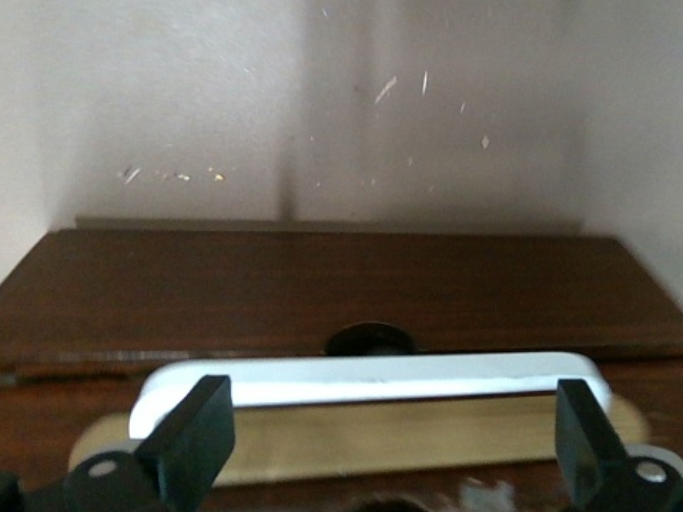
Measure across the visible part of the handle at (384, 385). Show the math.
True span ≈ 16.0 cm
Edges: (136, 401), (599, 372)
Span in the image = √((599 - 136)² + (401 - 372)²) = 464 px
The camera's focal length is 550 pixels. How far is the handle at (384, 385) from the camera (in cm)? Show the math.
Depth = focal length · true span / span in the image = 550 · 16.0 / 464 = 19.0 cm
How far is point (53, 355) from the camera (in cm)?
22.0
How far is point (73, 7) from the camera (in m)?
0.260
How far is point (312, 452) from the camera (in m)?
0.192
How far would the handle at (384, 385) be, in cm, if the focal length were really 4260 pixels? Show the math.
Depth = focal length · true span / span in the image = 4260 · 16.0 / 464 = 146.9 cm
